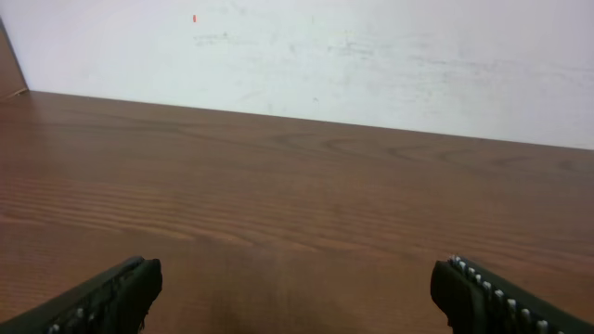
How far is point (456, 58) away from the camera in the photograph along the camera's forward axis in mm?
536

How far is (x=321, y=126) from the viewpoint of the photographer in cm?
58.4

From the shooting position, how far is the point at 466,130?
2.005ft

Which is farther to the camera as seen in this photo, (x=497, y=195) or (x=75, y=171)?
(x=497, y=195)

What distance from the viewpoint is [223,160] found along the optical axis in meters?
0.450

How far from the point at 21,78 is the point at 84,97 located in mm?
122

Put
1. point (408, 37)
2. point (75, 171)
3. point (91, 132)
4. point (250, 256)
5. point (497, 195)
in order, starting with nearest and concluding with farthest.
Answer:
point (250, 256)
point (75, 171)
point (497, 195)
point (91, 132)
point (408, 37)

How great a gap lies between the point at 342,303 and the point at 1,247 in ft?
1.067

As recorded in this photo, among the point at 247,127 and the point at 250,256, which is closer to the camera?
the point at 250,256

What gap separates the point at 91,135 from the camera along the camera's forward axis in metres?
0.472

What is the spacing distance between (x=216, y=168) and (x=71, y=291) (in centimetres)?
37.0

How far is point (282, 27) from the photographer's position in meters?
0.518

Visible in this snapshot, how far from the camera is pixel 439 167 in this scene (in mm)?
500

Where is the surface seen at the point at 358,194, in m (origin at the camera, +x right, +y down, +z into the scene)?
(0.081, 0.037, 0.413)

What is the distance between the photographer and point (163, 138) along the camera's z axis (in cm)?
48.7

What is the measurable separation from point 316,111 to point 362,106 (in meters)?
0.091

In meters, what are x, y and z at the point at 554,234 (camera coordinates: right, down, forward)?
(0.327, 0.086, 0.382)

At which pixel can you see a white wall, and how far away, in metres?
[372, 56], 0.538 metres
